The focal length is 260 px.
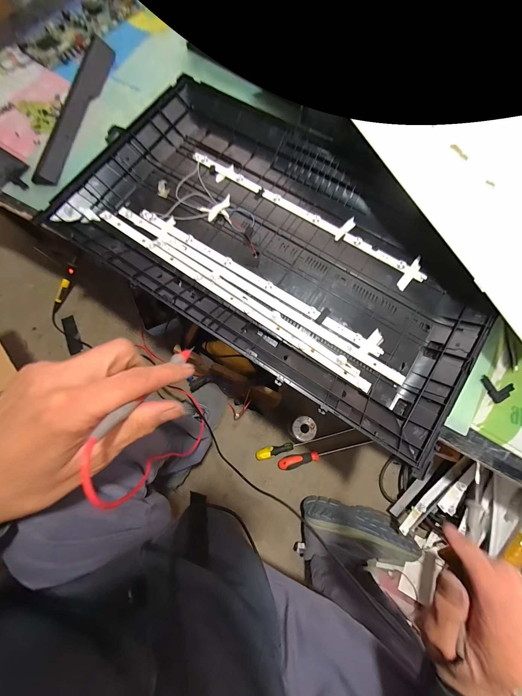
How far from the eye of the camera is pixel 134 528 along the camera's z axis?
28.8cm

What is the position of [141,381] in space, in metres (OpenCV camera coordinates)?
(-0.081, 0.023, 0.174)

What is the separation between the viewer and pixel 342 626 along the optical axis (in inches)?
14.65

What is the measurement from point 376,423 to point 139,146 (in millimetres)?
658

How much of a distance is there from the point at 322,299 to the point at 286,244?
0.122m

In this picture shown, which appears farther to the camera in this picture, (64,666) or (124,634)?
(124,634)

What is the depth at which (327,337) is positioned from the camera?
0.421 meters

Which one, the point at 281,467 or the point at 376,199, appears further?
the point at 281,467

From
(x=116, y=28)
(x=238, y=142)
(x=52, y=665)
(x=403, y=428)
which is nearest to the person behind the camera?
(x=52, y=665)

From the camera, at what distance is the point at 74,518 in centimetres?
20.7

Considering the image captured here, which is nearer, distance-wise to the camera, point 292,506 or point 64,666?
point 64,666

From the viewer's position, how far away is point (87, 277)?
72.1 cm

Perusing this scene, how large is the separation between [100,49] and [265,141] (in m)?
0.458

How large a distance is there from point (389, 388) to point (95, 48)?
3.094 feet

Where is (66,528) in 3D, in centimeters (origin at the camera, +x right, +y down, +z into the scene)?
(-15.5, 14.4, 20.5)

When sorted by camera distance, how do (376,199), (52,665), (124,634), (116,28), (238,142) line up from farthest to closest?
(116,28)
(238,142)
(376,199)
(124,634)
(52,665)

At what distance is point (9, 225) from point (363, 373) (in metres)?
1.196

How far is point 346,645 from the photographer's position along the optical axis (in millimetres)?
355

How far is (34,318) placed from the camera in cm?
81.6

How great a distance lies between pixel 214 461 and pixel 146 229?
1.811 feet

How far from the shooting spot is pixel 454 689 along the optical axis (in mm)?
222

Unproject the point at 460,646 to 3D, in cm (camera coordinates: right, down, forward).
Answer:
(15.7, 23.6, 20.3)

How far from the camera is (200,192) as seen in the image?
0.491 metres
